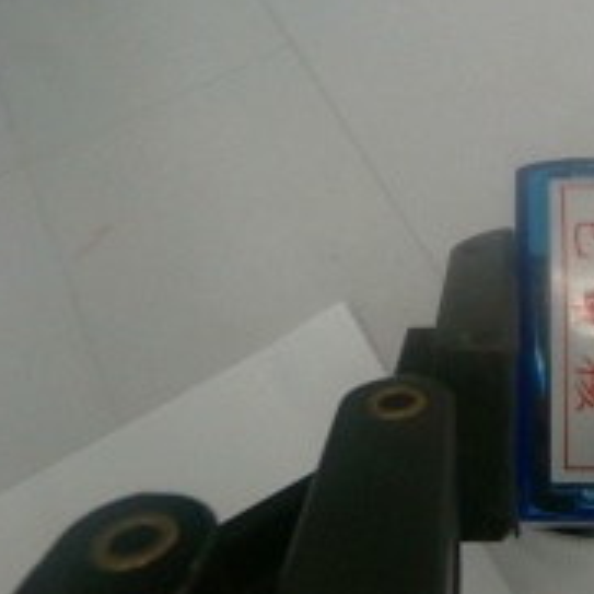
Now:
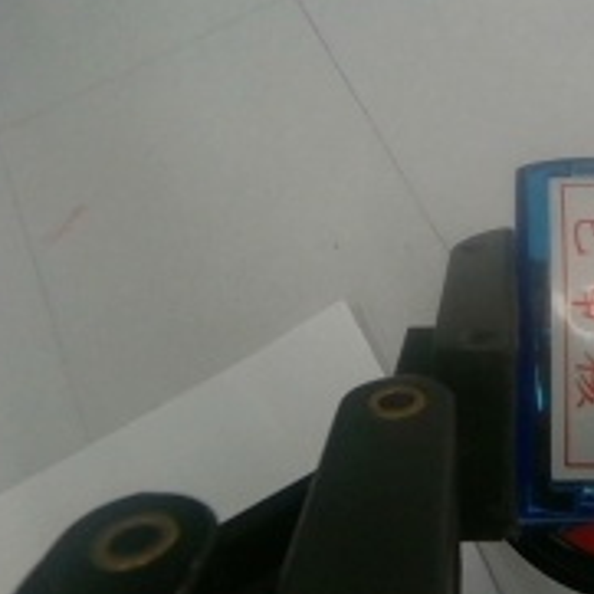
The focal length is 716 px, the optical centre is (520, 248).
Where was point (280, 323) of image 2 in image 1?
[287, 324]
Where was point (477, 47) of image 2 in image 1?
[454, 91]
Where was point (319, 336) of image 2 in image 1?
[322, 334]
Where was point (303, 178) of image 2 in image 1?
[305, 202]
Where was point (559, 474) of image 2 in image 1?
moved
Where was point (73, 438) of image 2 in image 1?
[104, 425]
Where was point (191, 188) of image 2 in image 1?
[206, 210]
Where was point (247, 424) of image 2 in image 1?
[260, 410]
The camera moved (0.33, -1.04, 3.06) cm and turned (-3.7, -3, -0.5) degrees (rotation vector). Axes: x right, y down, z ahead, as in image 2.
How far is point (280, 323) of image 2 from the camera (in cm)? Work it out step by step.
In image 1: (287, 324)
Lens distortion: small
Corrected for the turn = (287, 324) rotated by (3.7, 3, 0.5) degrees = (328, 275)
Disparity in x = 328 - 280 = 48 px
Pixels from centre = 328 - 520 = -192 px
Depth = (focal length · move right - pixels from centre · move ahead) / disparity = (716 · 0.33 - (-192) · 3.06) / 48 = (236.28 - (-587.52)) / 48 = 823.8 / 48 = 17.2 cm
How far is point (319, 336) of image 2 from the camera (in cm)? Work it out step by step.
In image 1: (322, 334)
Lens distortion: small
Corrected for the turn = (322, 334) rotated by (3.7, 3, 0.5) degrees = (362, 285)
Disparity in y = 285 - 336 = -51 px
Pixels from centre = 285 - 248 = 37 px
Depth = (focal length · move down - pixels from centre · move ahead) / disparity = (716 · (-1.04) - 37 · 3.06) / (-51) = (-744.64 - 113.22) / (-51) = -857.86 / (-51) = 16.8 cm
